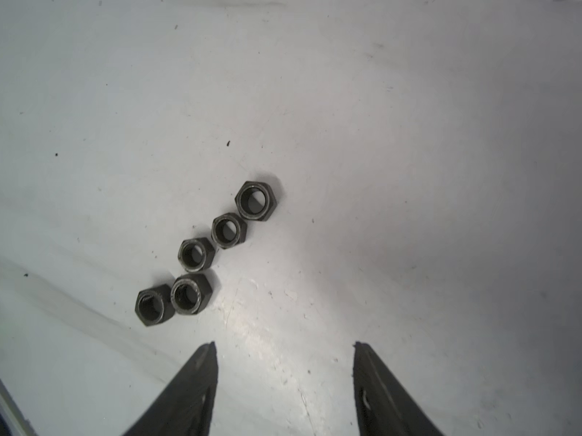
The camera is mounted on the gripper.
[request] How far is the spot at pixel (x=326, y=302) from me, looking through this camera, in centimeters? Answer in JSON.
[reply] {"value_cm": 15.7}
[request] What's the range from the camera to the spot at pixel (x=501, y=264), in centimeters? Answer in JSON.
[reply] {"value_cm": 14.3}
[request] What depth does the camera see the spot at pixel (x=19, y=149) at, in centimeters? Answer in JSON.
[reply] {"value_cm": 19.6}
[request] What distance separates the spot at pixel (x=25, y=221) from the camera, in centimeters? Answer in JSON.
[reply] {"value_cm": 19.4}
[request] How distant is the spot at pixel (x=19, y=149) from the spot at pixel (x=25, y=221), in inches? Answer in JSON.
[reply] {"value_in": 2.2}
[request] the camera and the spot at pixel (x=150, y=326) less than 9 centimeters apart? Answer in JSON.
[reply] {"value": false}
